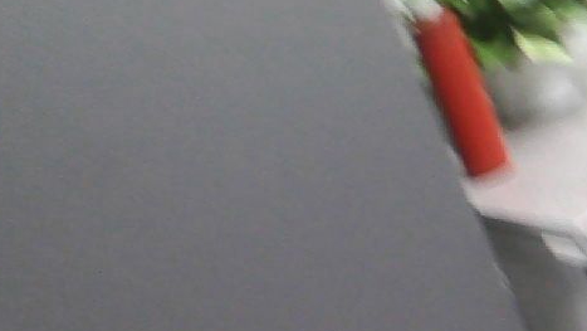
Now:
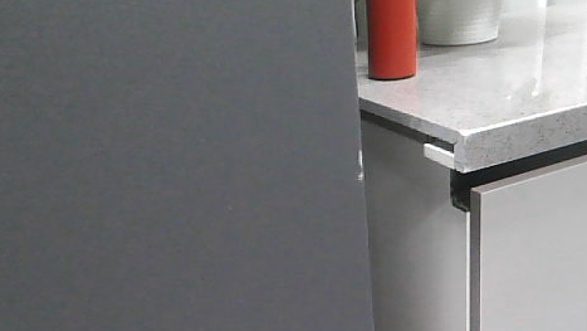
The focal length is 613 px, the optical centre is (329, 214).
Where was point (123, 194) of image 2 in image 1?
out of view
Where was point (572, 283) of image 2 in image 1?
out of view
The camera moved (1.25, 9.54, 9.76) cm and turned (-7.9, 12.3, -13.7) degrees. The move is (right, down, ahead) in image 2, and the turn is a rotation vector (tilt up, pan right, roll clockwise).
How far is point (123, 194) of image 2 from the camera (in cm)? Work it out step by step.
Same point in image 1: out of view, so can't triangulate
Estimated depth ≈ 44.8 cm
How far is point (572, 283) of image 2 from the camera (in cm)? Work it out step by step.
Same point in image 1: out of view, so can't triangulate
Estimated depth ≈ 79.9 cm
